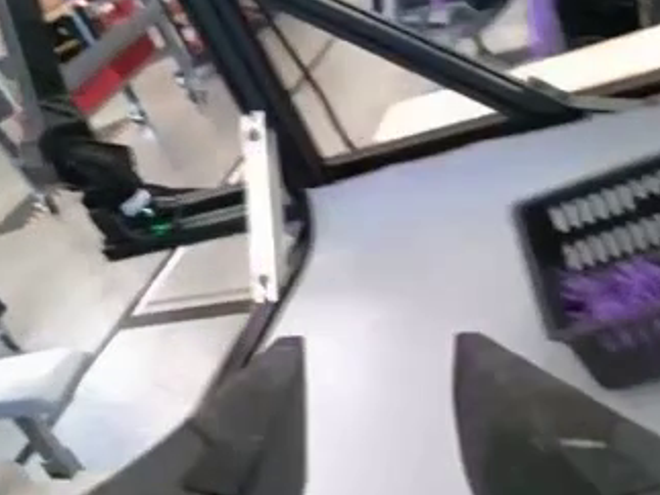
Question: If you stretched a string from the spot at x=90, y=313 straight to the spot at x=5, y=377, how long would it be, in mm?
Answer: 1847 millimetres

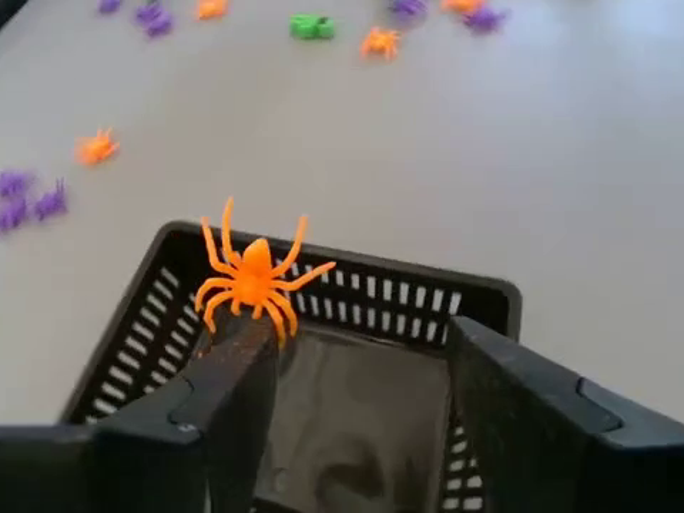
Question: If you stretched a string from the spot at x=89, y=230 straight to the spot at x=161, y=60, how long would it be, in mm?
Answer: 170 millimetres

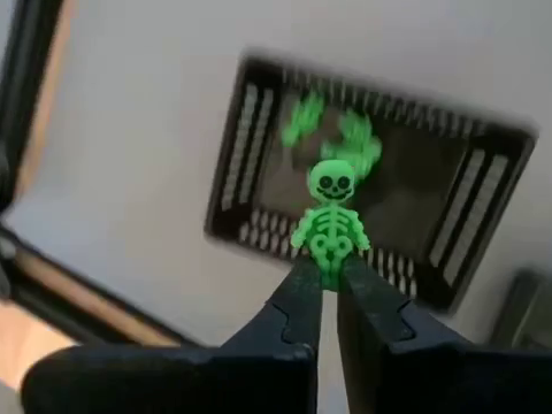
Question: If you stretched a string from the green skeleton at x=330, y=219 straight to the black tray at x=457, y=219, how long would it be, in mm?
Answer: 146 millimetres

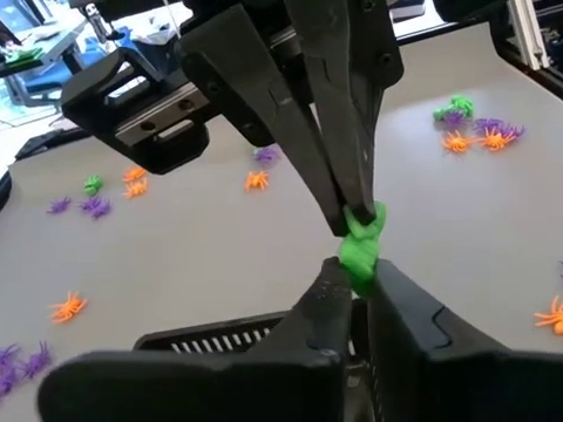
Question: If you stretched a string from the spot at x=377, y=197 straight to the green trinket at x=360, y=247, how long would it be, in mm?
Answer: 276 millimetres

